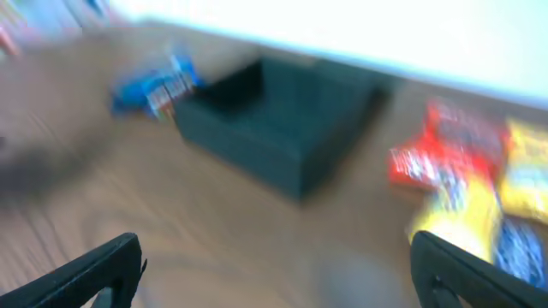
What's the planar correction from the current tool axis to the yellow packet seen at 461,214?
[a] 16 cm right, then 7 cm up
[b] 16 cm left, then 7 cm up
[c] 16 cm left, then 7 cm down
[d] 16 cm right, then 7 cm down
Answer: d
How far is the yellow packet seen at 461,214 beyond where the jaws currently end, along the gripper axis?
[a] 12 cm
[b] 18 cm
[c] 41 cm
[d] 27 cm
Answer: a
